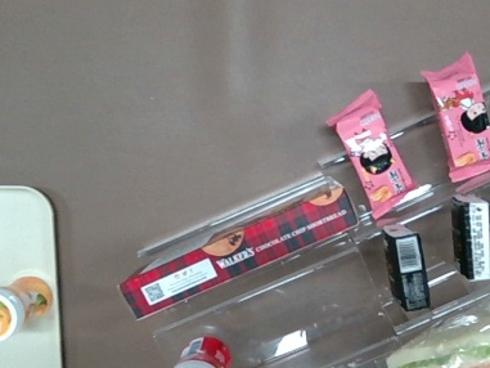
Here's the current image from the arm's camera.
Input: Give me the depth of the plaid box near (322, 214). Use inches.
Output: Roughly 18.6 inches
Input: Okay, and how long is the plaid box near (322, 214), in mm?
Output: Roughly 235 millimeters
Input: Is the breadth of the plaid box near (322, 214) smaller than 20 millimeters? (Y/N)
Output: N
